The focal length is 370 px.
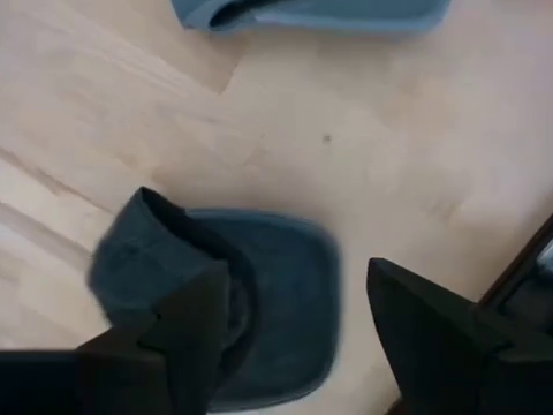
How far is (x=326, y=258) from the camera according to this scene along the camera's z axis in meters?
0.32

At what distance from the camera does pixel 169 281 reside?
1.011 feet

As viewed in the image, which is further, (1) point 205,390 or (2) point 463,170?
(2) point 463,170

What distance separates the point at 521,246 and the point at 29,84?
44.7cm

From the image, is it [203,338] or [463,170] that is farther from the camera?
[463,170]

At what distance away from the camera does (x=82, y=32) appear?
0.984ft

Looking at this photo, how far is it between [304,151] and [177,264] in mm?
141

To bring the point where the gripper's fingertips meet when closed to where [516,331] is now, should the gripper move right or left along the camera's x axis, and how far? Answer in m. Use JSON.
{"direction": "right", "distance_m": 0.036}

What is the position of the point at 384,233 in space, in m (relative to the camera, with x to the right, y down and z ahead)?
(0.094, 0.023, 0.330)

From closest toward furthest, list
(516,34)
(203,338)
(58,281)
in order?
(203,338) → (516,34) → (58,281)

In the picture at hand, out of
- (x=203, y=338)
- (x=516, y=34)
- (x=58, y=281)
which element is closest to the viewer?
(x=203, y=338)

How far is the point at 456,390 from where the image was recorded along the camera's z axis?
0.07m

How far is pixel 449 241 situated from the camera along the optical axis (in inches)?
12.93

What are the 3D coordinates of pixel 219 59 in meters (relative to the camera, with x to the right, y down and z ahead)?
(-0.047, -0.120, 0.300)

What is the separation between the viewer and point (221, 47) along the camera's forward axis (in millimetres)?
298

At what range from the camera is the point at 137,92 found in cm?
31.0

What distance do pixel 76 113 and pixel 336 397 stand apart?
36.4cm

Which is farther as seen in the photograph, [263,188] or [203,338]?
[263,188]

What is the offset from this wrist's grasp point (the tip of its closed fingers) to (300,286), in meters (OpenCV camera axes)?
(0.015, 0.050, 0.220)

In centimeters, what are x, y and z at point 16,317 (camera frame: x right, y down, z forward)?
(-27.2, 11.5, 37.3)

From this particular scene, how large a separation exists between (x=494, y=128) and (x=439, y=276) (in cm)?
13.2

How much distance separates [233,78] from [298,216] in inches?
5.05

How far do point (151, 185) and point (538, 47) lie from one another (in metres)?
0.33

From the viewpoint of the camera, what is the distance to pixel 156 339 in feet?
0.20

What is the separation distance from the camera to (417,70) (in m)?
0.29

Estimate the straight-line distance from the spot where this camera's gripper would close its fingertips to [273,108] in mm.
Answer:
223

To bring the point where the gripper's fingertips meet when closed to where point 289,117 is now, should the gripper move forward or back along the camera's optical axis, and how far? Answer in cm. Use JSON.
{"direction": "forward", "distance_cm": 20.0}
